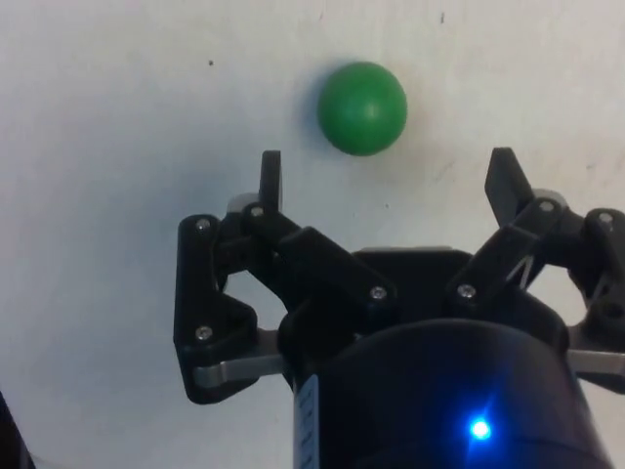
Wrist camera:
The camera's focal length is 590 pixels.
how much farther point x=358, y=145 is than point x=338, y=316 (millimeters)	140
